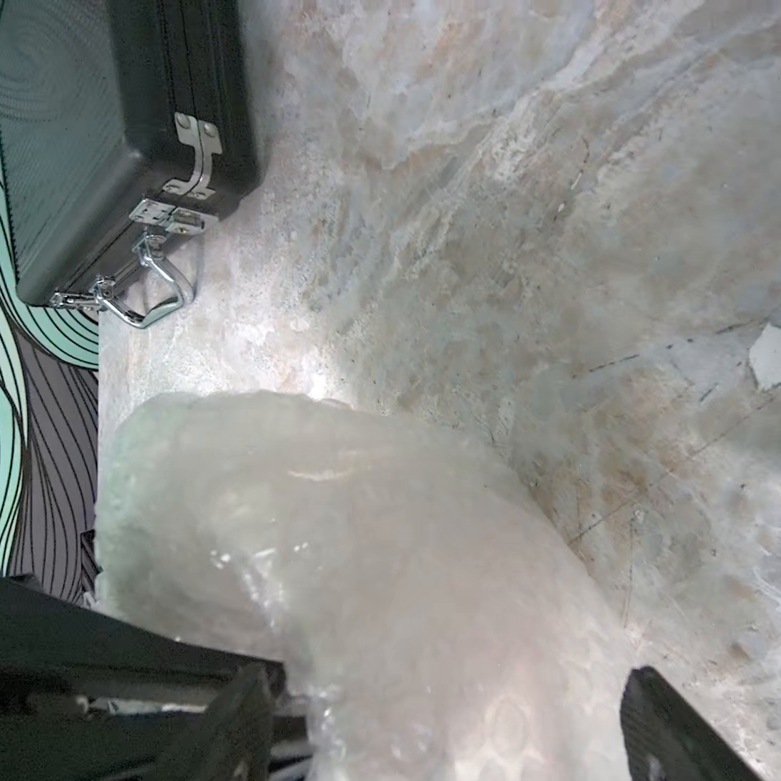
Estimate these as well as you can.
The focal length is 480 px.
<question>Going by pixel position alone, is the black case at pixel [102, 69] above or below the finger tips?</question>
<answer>Above.</answer>
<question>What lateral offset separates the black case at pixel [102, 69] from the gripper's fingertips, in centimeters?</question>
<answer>17.6 centimeters left.</answer>
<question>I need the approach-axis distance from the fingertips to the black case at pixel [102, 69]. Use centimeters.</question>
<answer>About 23.2 centimeters.</answer>
